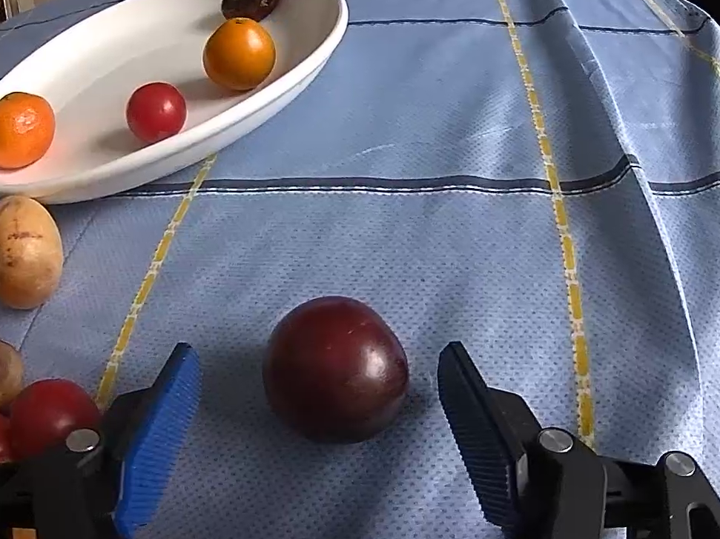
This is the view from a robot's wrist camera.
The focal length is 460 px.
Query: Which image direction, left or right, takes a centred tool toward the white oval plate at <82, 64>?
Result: left
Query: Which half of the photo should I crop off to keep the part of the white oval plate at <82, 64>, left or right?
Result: right
